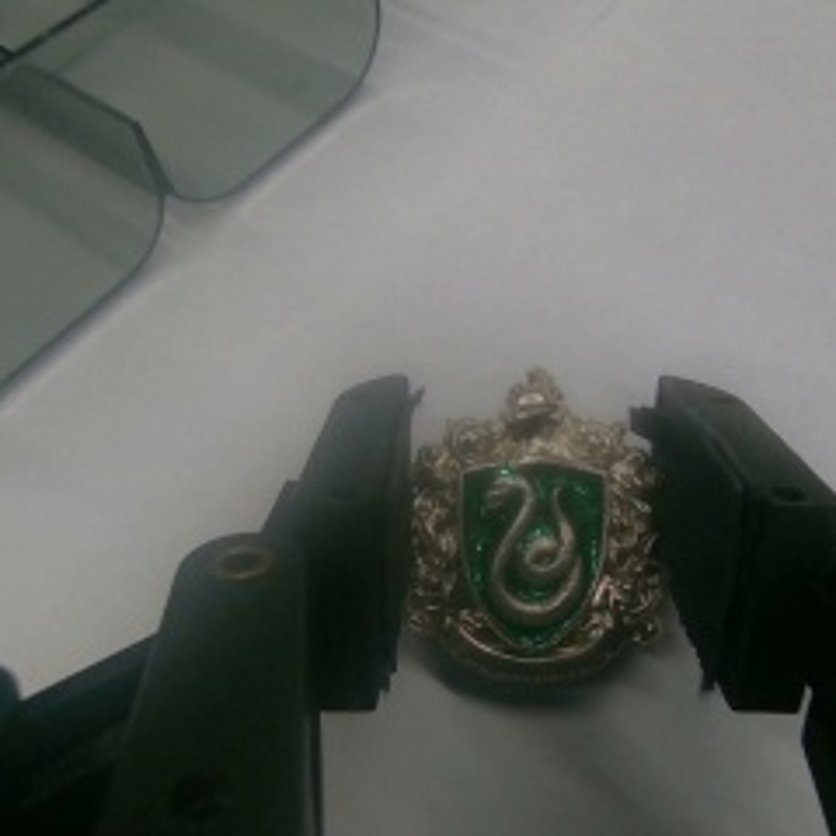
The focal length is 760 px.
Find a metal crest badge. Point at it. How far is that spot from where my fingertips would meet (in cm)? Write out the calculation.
Where the fingertips would meet: pixel (532, 461), depth ~ 11.2 cm
Metal crest badge: pixel (538, 586), depth ~ 8.5 cm
Forward = object depth - fingertip depth = 8.5 - 11.2 = -2.7 cm
Right of the fingertips ~ -0.1 cm
Down from the fingertips ~ 1.3 cm
Straight-line distance = sqrt(forward**2 + right**2 + down**2) = sqrt((-2.7)**2 + (-0.1)**2 + 1.3**2) = 3.0 cm
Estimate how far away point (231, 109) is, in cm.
16.0
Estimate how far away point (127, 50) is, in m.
0.172
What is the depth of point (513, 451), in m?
0.091
